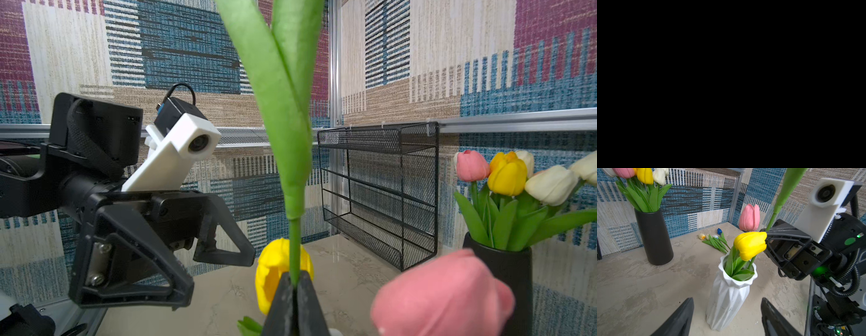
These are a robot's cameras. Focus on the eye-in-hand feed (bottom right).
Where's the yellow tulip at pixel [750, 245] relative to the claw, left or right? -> Right.
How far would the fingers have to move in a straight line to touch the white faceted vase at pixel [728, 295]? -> 7.8 cm.
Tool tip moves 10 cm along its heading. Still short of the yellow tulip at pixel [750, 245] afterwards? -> No.
